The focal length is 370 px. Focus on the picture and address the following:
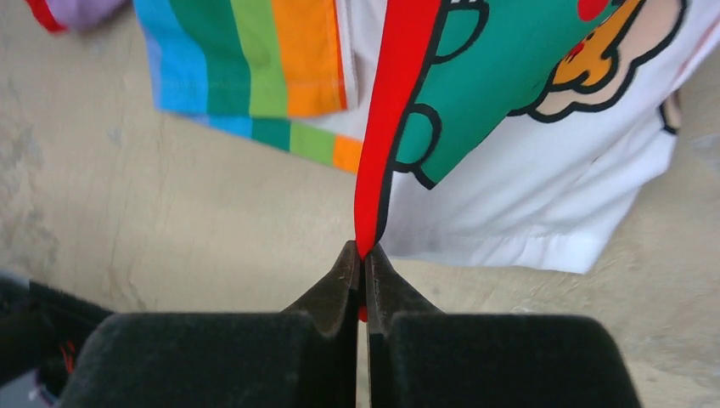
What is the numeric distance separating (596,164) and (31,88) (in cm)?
45.0

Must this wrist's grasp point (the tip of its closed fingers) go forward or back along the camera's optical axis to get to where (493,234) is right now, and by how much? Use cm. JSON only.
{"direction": "forward", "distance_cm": 7.2}

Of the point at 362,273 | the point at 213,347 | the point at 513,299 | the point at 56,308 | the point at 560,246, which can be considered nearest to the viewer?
the point at 213,347

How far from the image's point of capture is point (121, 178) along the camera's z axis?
12.59 inches

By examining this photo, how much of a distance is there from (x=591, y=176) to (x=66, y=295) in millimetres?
489

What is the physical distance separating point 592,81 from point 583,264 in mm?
102

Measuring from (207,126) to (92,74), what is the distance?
0.387 ft

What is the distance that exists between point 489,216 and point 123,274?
0.338 metres

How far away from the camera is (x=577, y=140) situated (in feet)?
0.606

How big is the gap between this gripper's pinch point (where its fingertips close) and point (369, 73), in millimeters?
121

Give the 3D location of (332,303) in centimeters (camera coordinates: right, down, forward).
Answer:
(-0.8, 2.1, 8.4)

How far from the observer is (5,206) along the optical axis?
1.249 feet

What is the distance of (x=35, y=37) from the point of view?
310mm

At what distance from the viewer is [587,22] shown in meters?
0.138

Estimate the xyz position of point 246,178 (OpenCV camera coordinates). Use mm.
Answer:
(-91, -24, 279)

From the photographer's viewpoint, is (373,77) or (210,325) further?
(373,77)

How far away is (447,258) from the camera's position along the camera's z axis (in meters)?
0.238

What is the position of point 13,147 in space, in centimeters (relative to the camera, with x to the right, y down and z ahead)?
(-34.4, -6.1, 35.4)

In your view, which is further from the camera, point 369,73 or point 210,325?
point 369,73

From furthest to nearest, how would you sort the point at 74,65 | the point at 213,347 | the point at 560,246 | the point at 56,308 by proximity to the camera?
the point at 56,308 > the point at 74,65 > the point at 560,246 > the point at 213,347

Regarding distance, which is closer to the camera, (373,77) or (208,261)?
(373,77)

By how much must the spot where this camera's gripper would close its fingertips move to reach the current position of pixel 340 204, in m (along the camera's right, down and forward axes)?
(-0.017, -0.019, 0.110)

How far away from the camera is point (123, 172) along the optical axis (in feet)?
1.040

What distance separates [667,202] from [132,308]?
1.433 ft

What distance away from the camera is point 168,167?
0.300 m

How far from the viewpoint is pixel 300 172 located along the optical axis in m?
0.264

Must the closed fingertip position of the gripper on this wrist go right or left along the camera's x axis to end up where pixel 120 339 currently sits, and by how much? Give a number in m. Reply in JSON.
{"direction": "left", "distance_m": 0.021}
